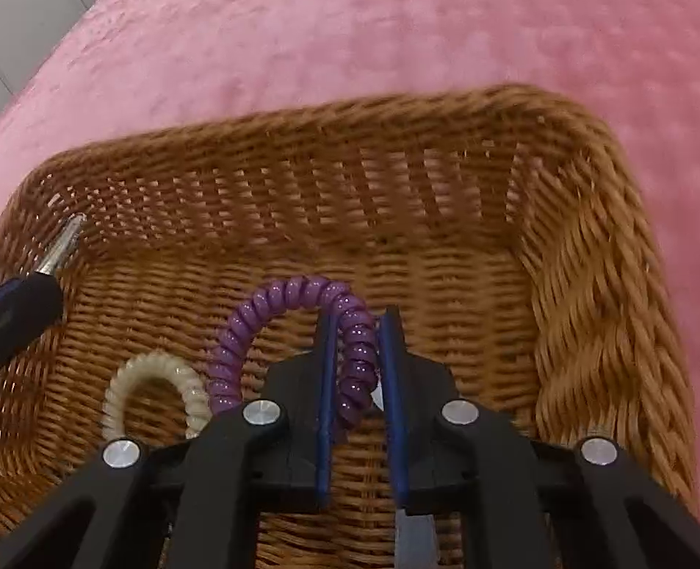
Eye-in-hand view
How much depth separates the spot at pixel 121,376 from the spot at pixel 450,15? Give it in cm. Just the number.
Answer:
11.4
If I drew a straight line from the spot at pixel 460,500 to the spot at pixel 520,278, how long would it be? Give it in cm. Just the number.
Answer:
11.2
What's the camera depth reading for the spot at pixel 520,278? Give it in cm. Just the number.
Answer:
16.6
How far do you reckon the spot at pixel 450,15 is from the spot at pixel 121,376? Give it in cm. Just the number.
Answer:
30.8
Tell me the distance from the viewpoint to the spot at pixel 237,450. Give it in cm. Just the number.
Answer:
7.4
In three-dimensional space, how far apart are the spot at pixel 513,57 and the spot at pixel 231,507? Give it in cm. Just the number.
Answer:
27.5
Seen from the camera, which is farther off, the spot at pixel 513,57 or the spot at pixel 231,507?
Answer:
spot at pixel 513,57
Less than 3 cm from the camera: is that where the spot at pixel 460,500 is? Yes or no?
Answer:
no
